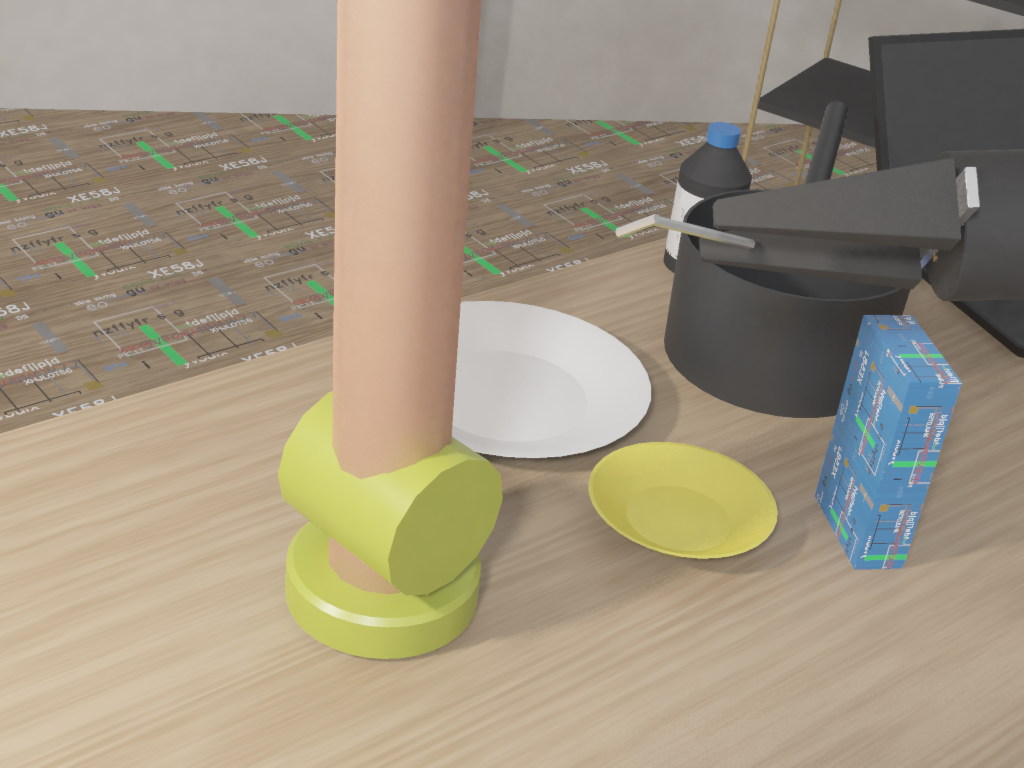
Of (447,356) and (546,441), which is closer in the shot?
(447,356)

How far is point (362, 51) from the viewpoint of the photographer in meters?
0.787

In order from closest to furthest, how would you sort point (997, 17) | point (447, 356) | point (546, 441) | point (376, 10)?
1. point (376, 10)
2. point (447, 356)
3. point (546, 441)
4. point (997, 17)

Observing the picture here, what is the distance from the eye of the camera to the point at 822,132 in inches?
57.63

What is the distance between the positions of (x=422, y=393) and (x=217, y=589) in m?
0.229

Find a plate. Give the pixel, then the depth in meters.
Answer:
(682, 500), 1.159 meters

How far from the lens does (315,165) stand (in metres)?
3.427

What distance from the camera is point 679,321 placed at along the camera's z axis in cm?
130.8

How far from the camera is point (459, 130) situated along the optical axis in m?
0.819

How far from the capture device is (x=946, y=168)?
790 mm

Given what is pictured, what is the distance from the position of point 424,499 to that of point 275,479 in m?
0.241

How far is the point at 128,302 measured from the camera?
2849mm

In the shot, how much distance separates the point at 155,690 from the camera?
94.2cm

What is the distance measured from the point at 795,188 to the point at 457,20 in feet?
0.639

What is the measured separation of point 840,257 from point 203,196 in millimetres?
2546

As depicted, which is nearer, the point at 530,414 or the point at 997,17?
the point at 530,414

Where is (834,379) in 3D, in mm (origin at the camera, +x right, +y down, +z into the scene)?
(266, -4, 1265)

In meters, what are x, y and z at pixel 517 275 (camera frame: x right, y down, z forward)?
(0.011, -0.219, 3.100)
